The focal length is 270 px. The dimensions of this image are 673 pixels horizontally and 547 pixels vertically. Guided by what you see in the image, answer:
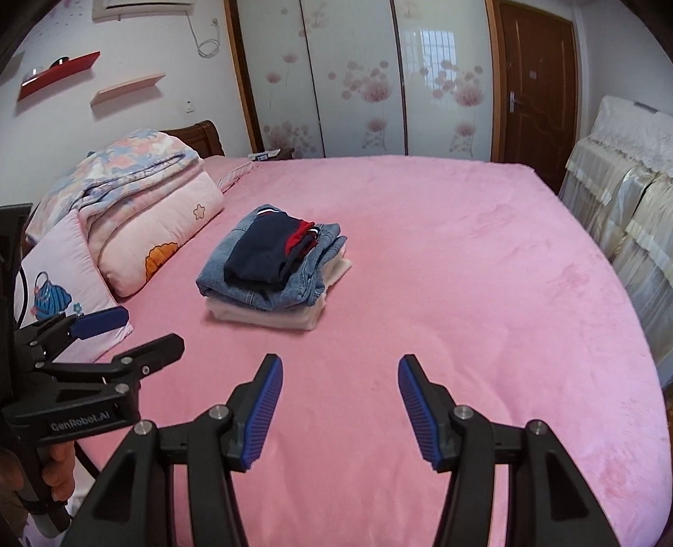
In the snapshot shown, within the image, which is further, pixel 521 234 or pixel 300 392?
pixel 521 234

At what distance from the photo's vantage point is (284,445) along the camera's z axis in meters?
0.331

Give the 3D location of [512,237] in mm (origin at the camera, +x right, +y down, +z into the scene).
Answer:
(511, -111, 657)

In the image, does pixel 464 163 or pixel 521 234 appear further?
pixel 464 163

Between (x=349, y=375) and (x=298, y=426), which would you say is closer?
(x=298, y=426)

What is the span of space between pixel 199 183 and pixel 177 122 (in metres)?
0.967

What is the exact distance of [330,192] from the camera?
3.521 ft

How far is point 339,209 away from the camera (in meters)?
0.925

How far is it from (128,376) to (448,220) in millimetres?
847

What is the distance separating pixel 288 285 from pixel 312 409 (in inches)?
8.72

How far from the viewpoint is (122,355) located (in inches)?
4.13

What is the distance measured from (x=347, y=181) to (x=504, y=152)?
2.076m

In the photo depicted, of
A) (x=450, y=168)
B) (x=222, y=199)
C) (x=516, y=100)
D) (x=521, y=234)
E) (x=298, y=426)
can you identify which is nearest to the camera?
(x=298, y=426)

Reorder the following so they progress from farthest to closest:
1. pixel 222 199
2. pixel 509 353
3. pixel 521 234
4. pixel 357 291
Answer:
pixel 222 199 → pixel 521 234 → pixel 357 291 → pixel 509 353

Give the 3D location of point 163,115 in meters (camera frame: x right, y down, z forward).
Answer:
(-1.120, -1.048, 1.250)

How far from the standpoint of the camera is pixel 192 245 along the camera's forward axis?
2.852 ft

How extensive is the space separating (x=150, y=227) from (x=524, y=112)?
3015 millimetres

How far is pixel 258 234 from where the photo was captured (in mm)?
547

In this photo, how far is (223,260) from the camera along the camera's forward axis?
20.89 inches

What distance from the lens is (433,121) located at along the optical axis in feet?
5.669

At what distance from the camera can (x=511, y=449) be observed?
0.201 ft

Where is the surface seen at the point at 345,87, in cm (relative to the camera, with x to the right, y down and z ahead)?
(6.1, -145.7, 173.8)

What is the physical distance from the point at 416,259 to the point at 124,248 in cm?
84.7
